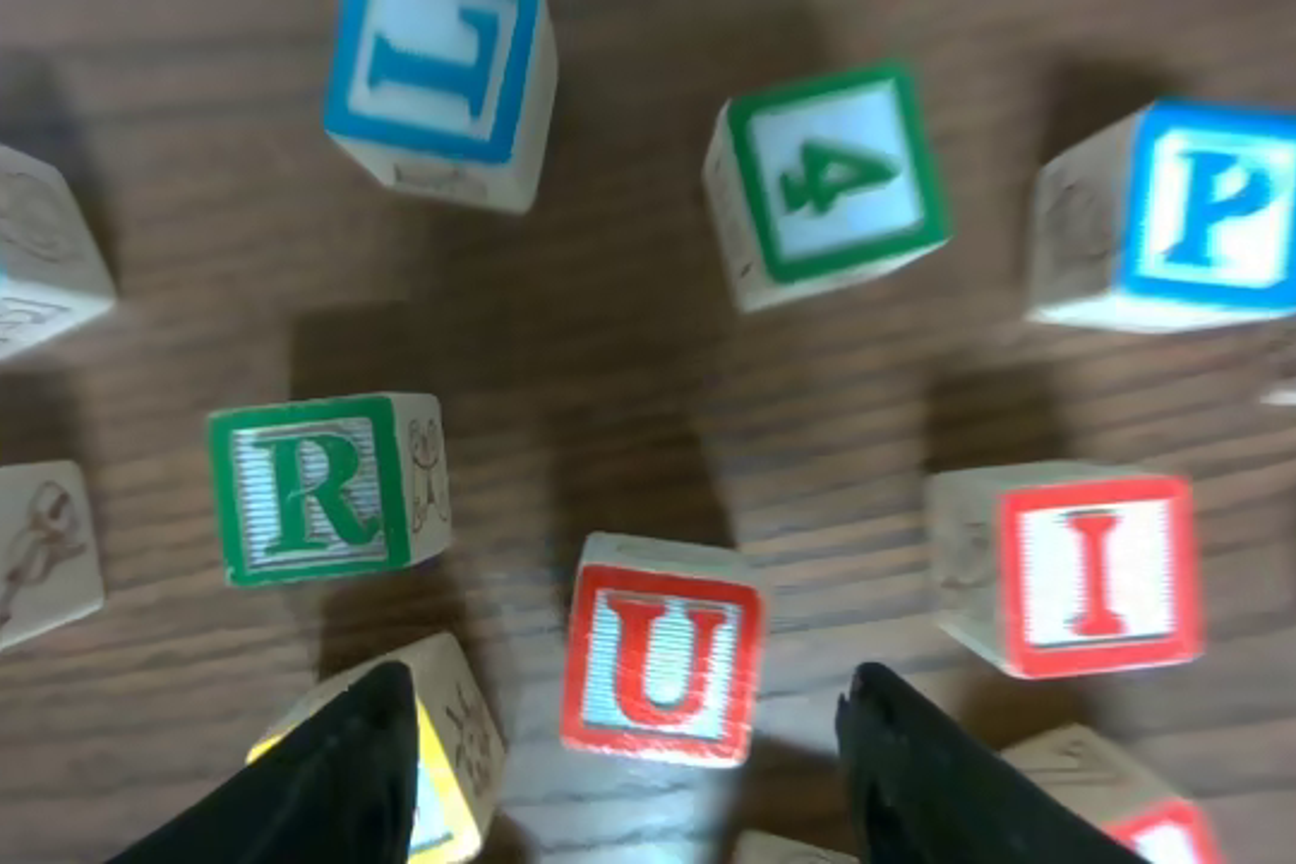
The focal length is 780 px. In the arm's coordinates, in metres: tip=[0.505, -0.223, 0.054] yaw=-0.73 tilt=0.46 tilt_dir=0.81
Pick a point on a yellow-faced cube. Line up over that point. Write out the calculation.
Yellow-faced cube: pixel (450, 745)
Where the gripper would land: (612, 647)
Error right in the image ≈ -0.027 m
Error up in the image ≈ -0.018 m
Image right, in the arm's axes = (cos(yaw), sin(yaw)) = (cos(-0.73), sin(-0.73)) = (0.745, -0.667)
Image up, in the arm's axes = (-sin(yaw), cos(yaw)) = (0.667, 0.745)
Move = error right × image right + error up × image up = -0.027 × (0.745, -0.667) + (-0.018) × (0.667, 0.745) = (-0.032, 0.005) m
Goal = tip + move = (0.505, -0.223) + (-0.032, 0.005) = (0.473, -0.218) m
Distance to move = √((-0.032)² + 0.005²) = 0.032 m
Lined up before moving (within 0.02 m)? 0.032 ≥ 0.02, so no
